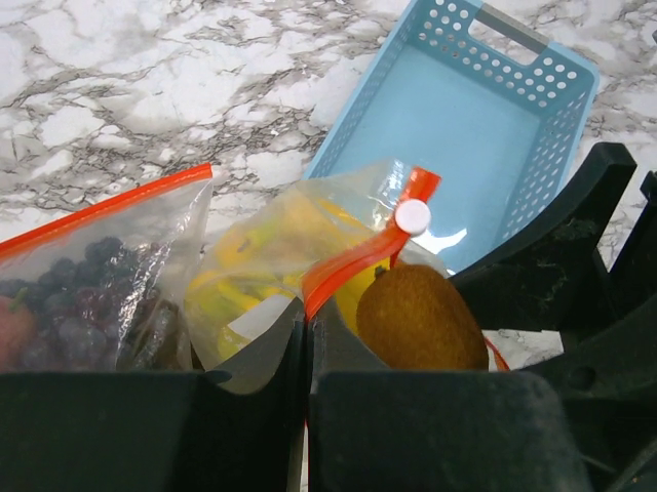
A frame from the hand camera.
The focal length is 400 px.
Estimate depth: the spot at pixel (89,231). (in centimetres) Roughly is fine. 28 centimeters
What is the direct line distance between the orange zipper strip seen at (354,260) and the spot at pixel (569,241)? (in centimetres) Roughly is fine. Not visible? Then just say "NOT_FOUND". 9 centimeters
